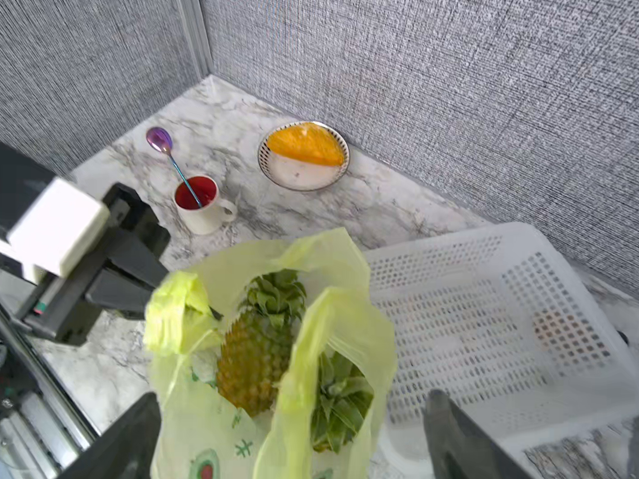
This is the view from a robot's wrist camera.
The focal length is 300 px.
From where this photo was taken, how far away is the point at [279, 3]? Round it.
65 centimetres.
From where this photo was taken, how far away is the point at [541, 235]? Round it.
51 centimetres.
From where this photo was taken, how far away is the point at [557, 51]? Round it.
45 centimetres.
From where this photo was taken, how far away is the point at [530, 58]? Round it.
48 centimetres.
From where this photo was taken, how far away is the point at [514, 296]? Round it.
55 centimetres.
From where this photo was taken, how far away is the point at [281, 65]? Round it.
75 centimetres.
